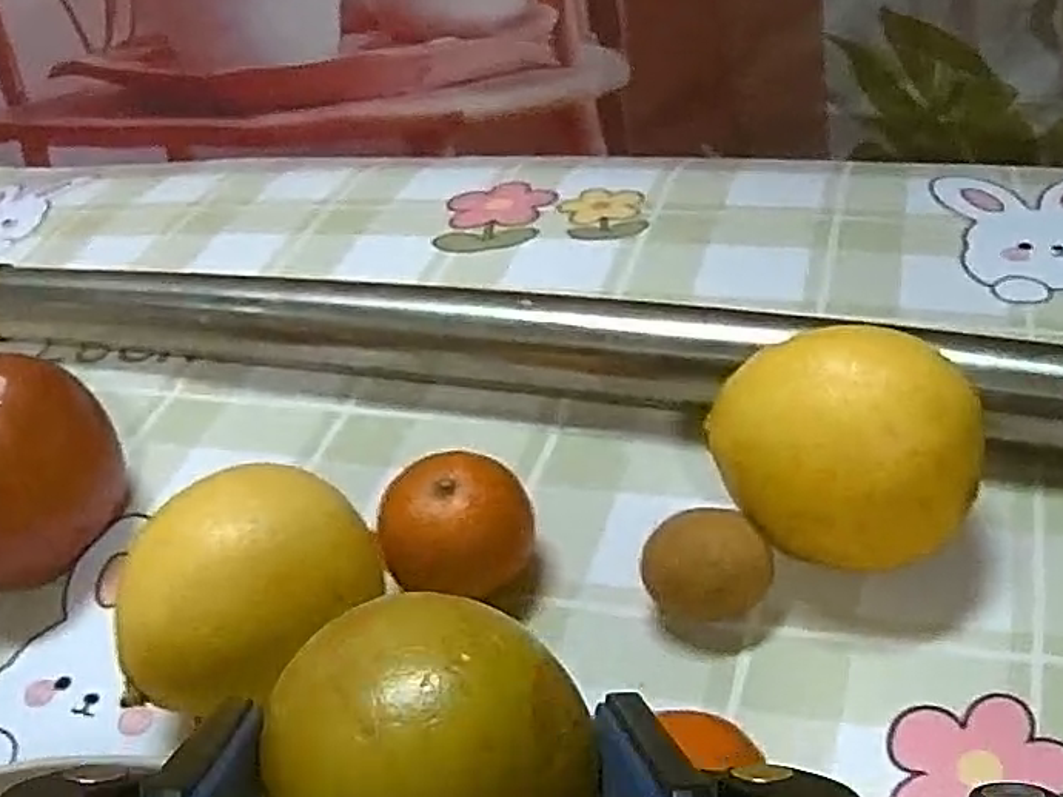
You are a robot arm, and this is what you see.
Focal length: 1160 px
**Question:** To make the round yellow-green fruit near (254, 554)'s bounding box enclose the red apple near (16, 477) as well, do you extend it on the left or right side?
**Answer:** left

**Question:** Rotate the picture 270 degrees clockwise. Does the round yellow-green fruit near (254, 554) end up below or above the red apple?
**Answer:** above

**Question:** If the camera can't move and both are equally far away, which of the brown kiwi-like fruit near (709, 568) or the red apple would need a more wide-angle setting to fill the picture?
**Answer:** the red apple

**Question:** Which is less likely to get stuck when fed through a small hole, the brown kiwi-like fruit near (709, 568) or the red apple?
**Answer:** the brown kiwi-like fruit

